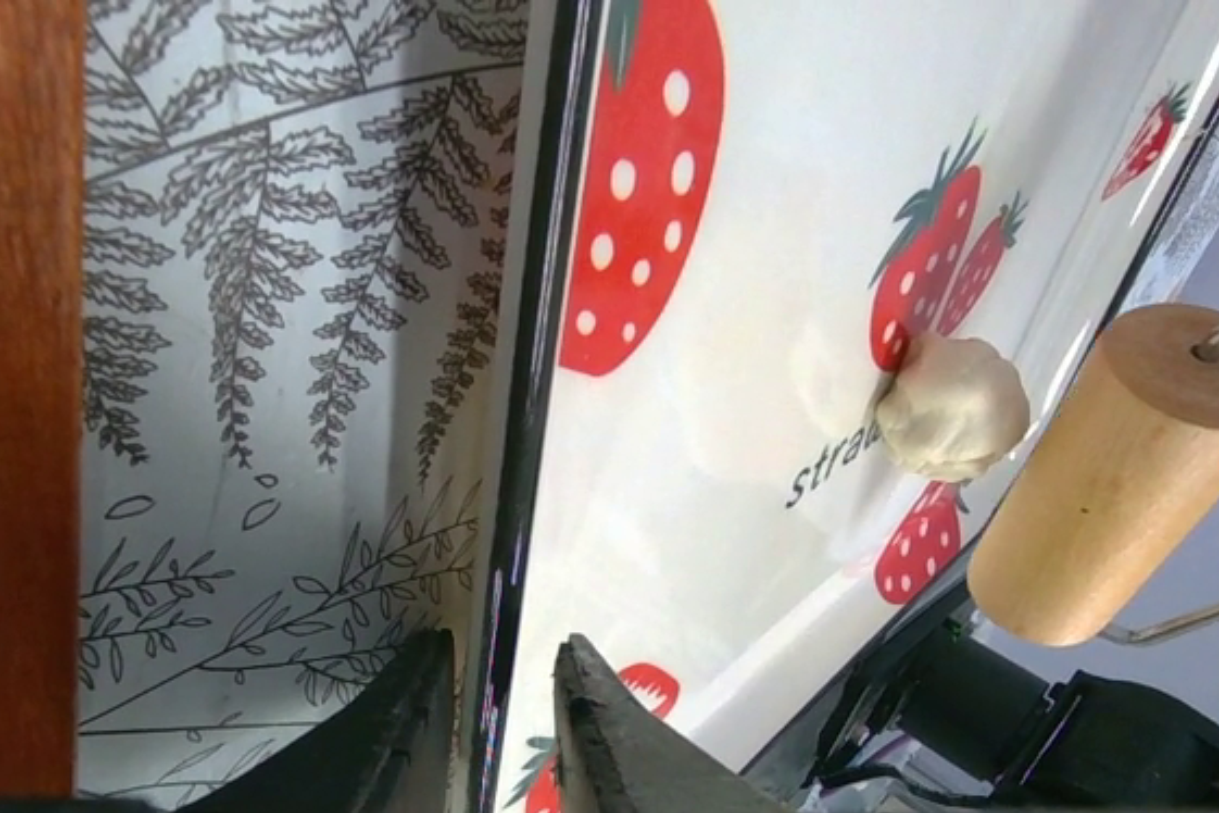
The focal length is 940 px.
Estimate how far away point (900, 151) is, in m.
0.179
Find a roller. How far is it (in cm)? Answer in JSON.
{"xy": [1185, 396], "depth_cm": 20.0}
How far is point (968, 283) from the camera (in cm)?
25.4
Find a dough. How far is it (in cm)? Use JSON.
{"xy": [954, 403], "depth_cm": 23.0}
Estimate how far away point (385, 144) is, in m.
0.095
